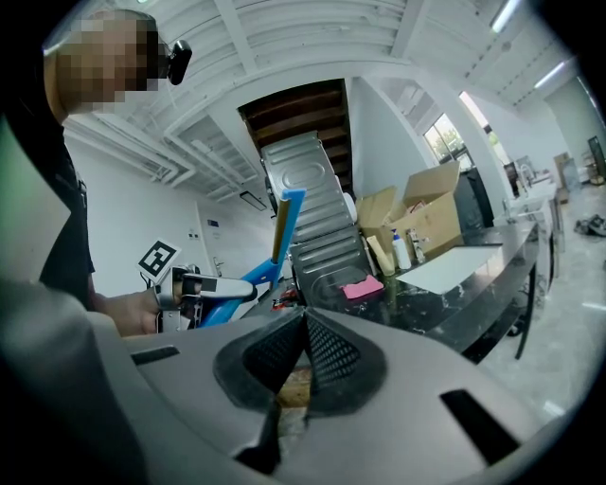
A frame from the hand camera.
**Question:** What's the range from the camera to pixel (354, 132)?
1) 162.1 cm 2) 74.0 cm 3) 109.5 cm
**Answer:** 1)

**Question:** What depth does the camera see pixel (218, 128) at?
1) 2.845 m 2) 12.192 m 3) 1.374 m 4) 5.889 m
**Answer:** 3)

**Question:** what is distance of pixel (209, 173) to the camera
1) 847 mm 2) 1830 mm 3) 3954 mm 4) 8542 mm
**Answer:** 2)

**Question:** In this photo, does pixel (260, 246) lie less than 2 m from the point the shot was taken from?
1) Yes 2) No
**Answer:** 2)

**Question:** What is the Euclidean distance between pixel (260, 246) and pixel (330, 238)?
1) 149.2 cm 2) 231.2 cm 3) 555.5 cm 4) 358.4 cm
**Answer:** 4)

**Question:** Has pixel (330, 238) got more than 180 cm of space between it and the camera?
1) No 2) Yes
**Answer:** 1)

